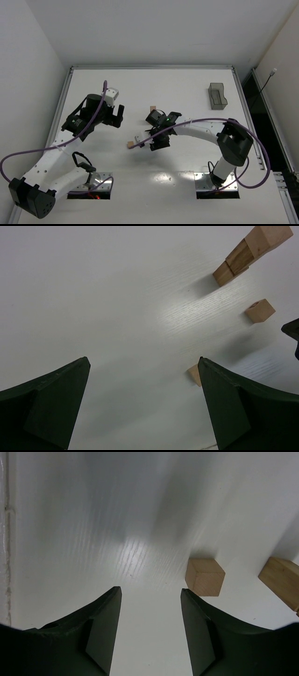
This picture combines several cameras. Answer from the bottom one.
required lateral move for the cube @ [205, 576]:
right
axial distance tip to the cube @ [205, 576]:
0.027 m
